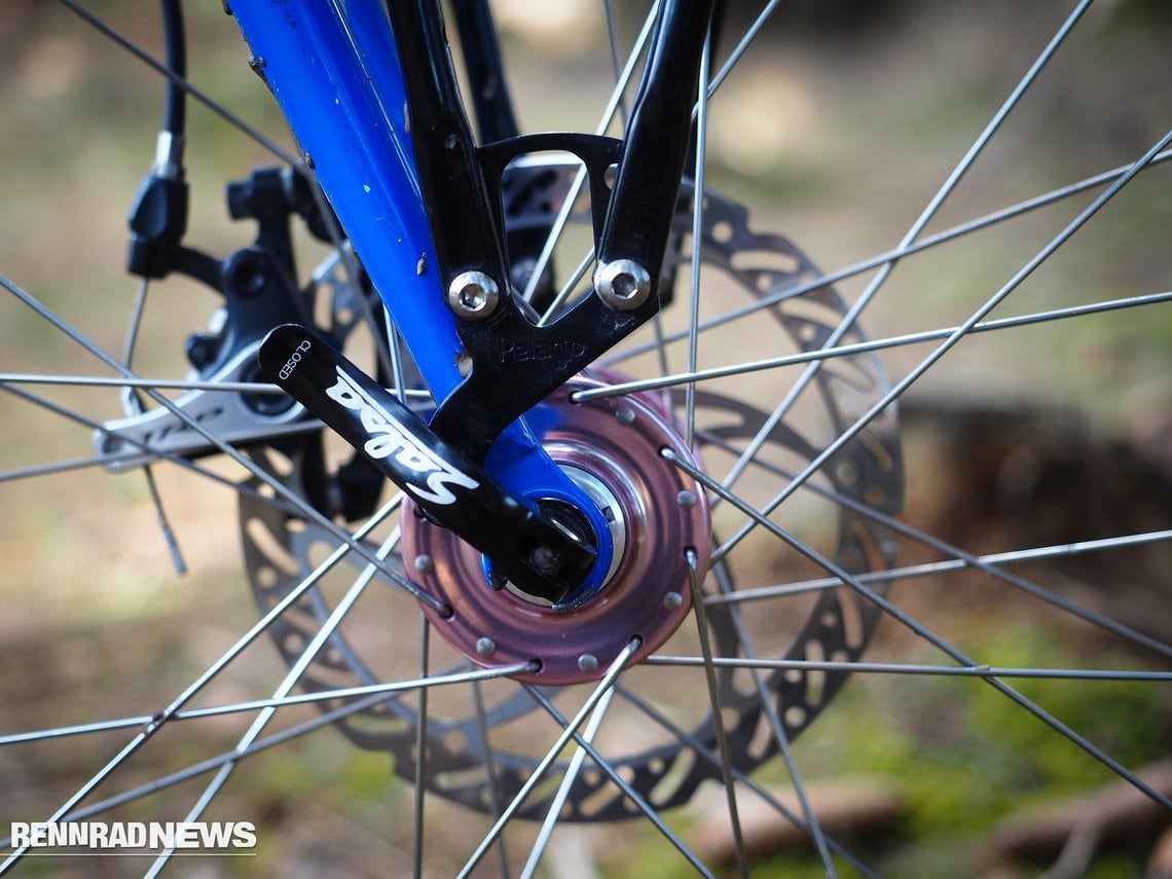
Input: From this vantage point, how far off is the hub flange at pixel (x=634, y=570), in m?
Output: 0.366m
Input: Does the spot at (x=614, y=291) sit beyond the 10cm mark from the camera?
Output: Yes
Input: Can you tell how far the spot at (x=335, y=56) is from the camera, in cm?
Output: 34.7cm
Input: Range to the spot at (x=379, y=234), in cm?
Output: 34.6cm
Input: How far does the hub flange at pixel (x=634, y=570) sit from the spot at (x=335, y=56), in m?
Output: 0.121m
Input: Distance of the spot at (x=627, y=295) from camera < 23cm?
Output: No
